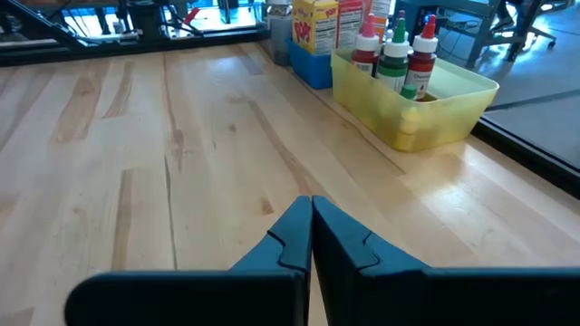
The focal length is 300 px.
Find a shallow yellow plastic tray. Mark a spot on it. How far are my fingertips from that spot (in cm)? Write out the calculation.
Where the fingertips would meet: pixel (317, 213), depth ≈ 10.9 cm
Shallow yellow plastic tray: pixel (415, 126), depth ≈ 30.9 cm
Ahead = object depth - fingertip depth = 30.9 - 10.9 = 20.0 cm
Right of the fingertips ≈ 12.3 cm
Down from the fingertips ≈ -5.7 cm
Straight-line distance = √(ahead² + right² + down²) = √(20.0² + 12.3² + (-5.7)²) = 24.2 cm
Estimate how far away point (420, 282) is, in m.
0.04
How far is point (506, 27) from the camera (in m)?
2.77
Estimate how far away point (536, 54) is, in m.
3.06
